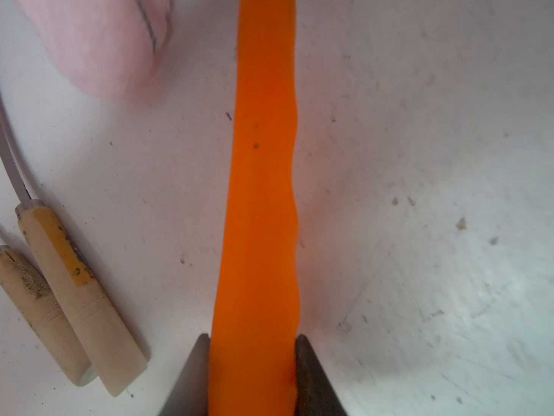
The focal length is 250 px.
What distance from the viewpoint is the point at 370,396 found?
0.11 meters

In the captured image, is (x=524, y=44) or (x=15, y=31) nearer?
(x=524, y=44)

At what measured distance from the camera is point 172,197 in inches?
4.97

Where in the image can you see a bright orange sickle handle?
(255, 219)

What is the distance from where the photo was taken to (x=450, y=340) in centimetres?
9.7

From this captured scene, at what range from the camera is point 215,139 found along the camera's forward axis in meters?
0.11

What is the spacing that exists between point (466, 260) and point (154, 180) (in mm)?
136

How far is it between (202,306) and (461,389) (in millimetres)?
109

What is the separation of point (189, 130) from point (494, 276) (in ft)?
0.41

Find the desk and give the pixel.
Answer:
(432, 219)

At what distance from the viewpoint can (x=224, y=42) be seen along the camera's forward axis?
10.5 cm

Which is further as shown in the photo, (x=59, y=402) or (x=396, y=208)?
(x=59, y=402)

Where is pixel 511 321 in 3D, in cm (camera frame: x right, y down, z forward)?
(7.3, 3.4, 9.0)

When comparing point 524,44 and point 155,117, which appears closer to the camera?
point 524,44

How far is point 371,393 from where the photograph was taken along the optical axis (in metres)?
0.11

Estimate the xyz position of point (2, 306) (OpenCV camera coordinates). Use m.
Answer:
(-0.266, 0.090, 0.215)

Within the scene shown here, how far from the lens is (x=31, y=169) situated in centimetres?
16.6

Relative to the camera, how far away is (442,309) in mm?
96

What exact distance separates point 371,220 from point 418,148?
0.03 m
